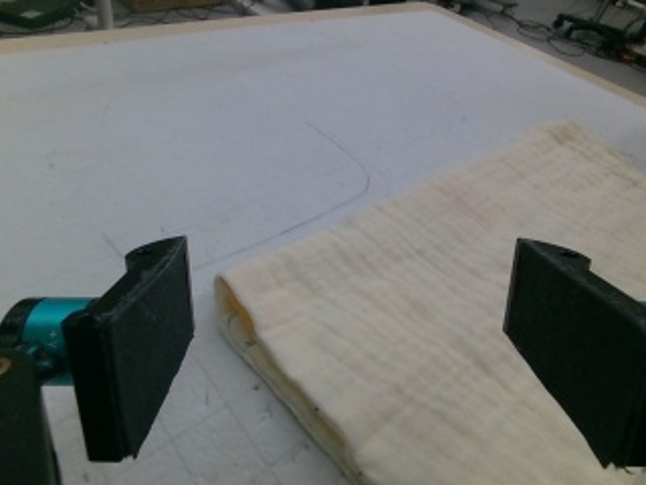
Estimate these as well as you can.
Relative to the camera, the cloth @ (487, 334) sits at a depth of 19 centimetres.
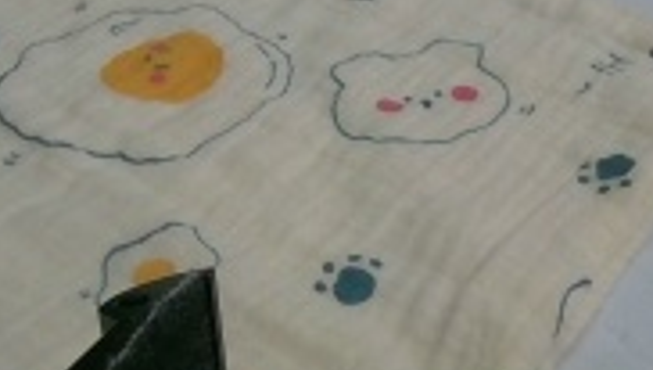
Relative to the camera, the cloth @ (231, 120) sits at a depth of 23 centimetres.
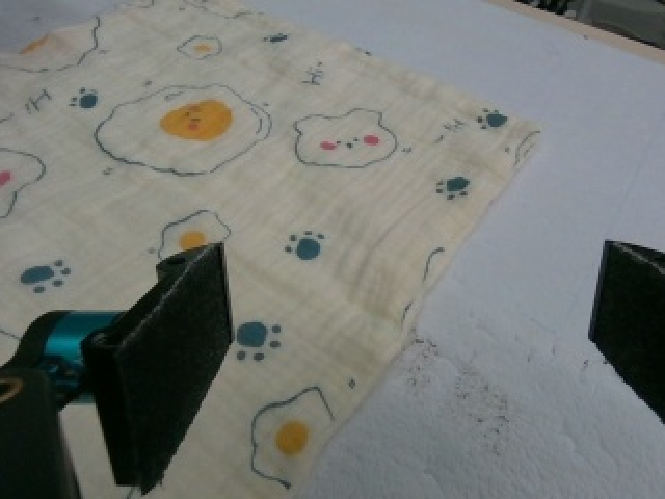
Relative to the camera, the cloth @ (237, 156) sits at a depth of 22 centimetres.
